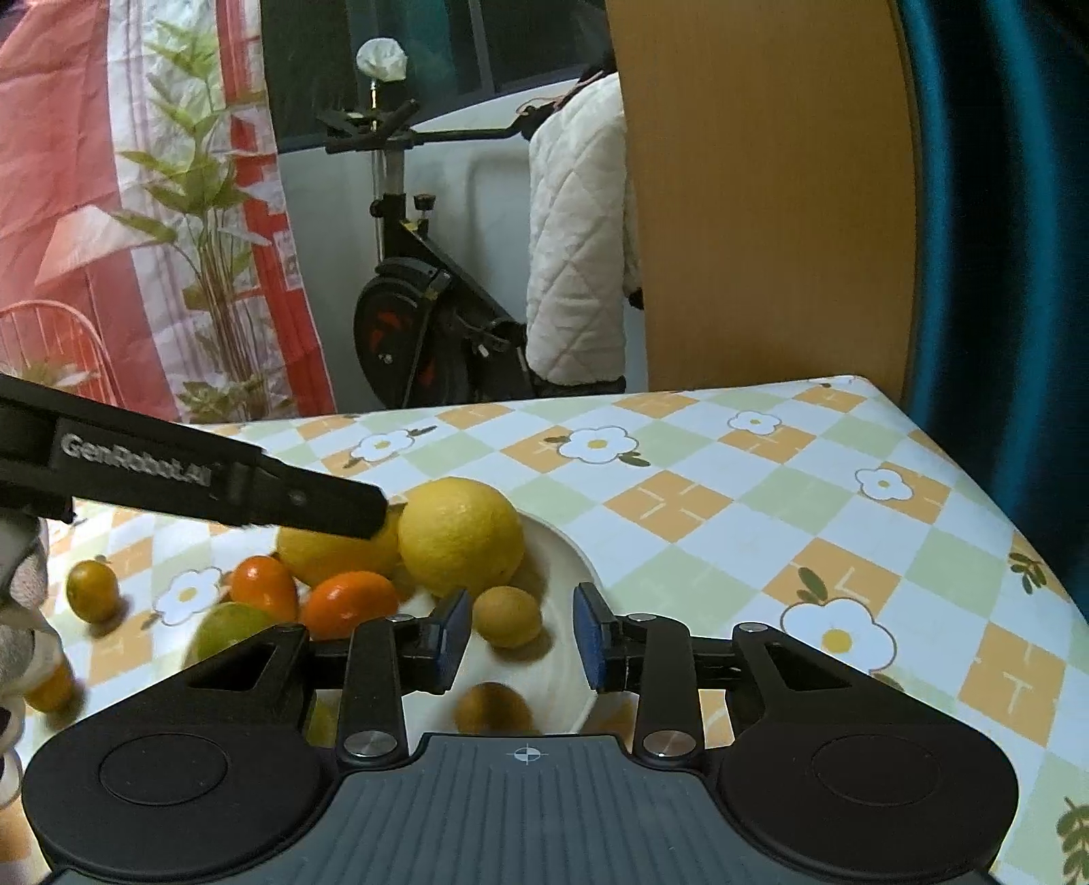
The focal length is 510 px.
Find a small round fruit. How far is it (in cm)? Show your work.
Position in the image: (504, 613)
Opposite edges: (507, 586), (507, 648)
Apparent span = 648 − 586 = 62 px
Physical span ≈ 2.5 cm
Depth = focal length × physical span ÷ apparent span = 510 × 2.5 ÷ 62 = 20.6 cm
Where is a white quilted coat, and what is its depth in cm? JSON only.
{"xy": [584, 256], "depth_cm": 67.4}
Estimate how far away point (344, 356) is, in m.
1.524
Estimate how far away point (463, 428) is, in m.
0.418
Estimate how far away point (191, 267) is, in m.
0.831
